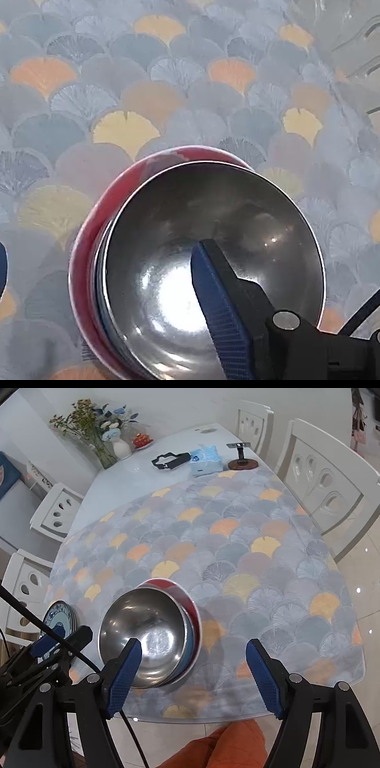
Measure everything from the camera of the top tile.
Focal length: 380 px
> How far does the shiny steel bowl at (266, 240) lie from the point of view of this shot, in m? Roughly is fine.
0.21
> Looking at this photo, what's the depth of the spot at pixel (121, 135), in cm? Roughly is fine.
30
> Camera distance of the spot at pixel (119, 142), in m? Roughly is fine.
0.30
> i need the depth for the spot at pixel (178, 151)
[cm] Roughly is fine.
22
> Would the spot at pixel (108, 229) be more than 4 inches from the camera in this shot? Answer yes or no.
yes
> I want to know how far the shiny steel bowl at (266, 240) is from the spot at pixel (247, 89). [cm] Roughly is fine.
22
